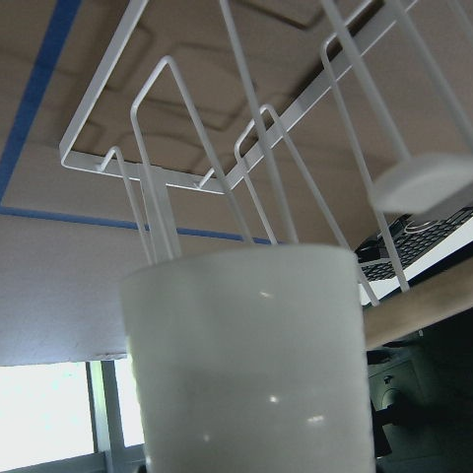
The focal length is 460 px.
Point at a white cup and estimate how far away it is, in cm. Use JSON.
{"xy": [245, 340], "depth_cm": 10.9}
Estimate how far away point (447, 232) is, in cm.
83.6
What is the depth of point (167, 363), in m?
0.116
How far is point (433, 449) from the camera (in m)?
0.590
